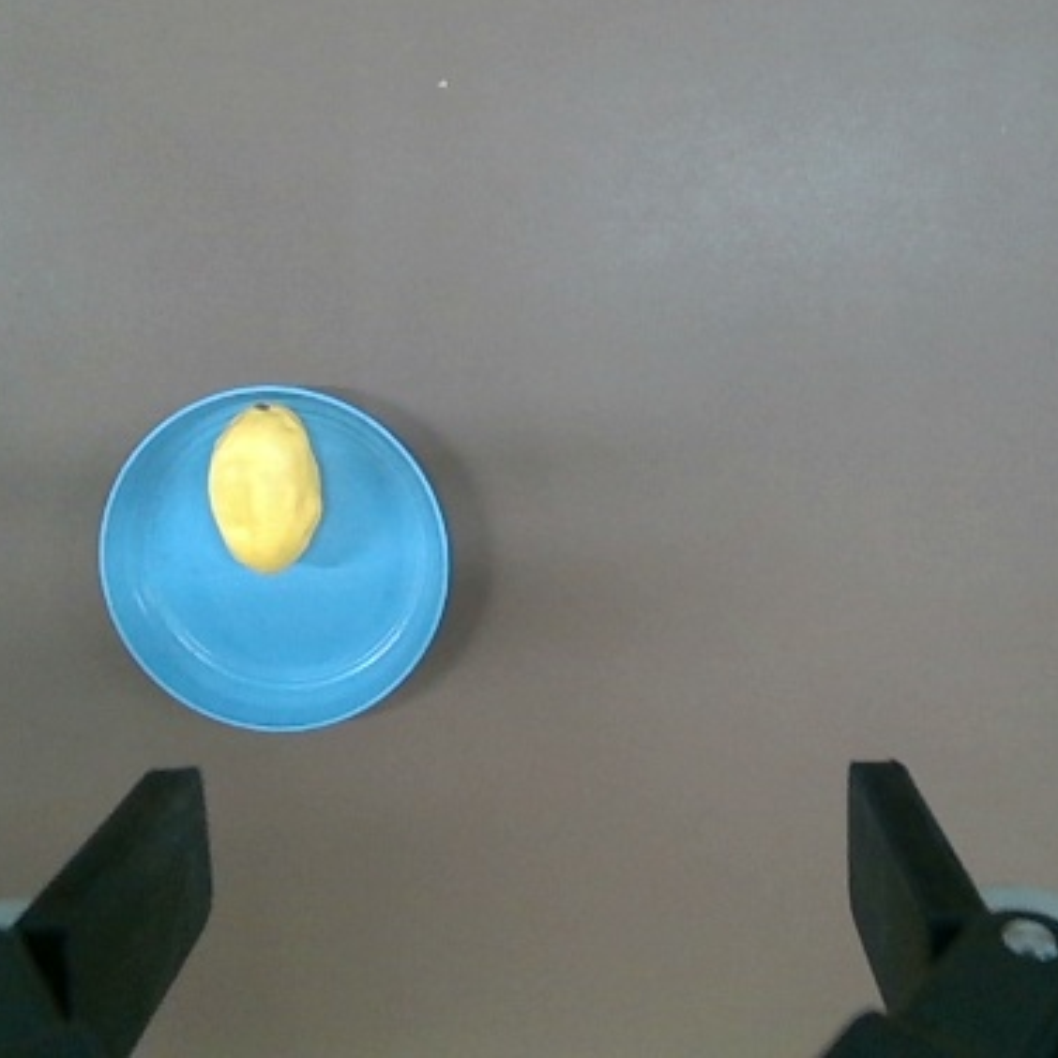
Q: Before I do anything, I need to know how wide the yellow potato is. Report lengths in centimetres.
A: 5.4 centimetres
Q: Next: overall length of the yellow potato. Report lengths in centimetres.
A: 8.6 centimetres
Q: How wide should I open the fingers to get around the light-blue plate, in centimetres?
A: 19.5 centimetres
Q: How far is the light-blue plate at (x=296, y=648) to the yellow potato at (x=265, y=493), in centimetres?
A: 11.5 centimetres
Q: the depth at the yellow potato, in centimetres?
A: 56.5 centimetres
